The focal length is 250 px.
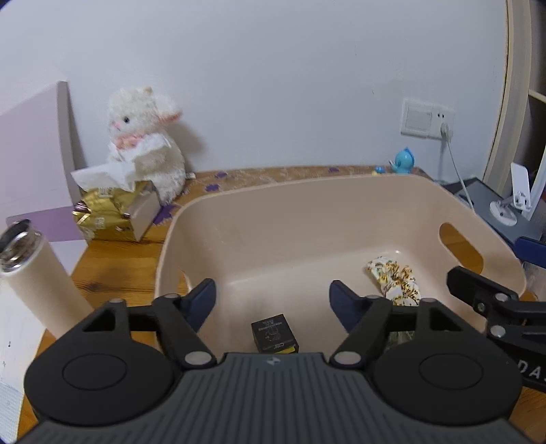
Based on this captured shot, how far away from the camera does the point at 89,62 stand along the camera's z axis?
0.371m

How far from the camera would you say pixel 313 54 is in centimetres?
43.6

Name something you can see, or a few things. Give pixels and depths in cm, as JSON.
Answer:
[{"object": "small black box", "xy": [274, 333], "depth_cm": 21.6}]

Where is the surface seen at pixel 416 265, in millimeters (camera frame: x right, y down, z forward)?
(195, 59, 304)

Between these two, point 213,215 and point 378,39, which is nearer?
point 213,215

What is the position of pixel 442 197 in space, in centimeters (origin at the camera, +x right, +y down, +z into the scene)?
(20.3, -3.0, 25.5)

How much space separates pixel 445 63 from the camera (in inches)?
17.03

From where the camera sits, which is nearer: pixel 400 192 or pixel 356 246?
pixel 400 192

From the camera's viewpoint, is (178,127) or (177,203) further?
(178,127)

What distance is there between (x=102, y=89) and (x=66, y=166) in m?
0.195

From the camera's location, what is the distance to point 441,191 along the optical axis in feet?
0.838

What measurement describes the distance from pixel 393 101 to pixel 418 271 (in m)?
0.412

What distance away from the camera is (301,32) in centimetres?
40.6

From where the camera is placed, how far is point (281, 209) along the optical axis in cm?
27.3

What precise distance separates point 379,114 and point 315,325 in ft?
1.620

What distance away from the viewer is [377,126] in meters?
0.540

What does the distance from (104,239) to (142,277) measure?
0.133m

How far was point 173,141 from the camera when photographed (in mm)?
479
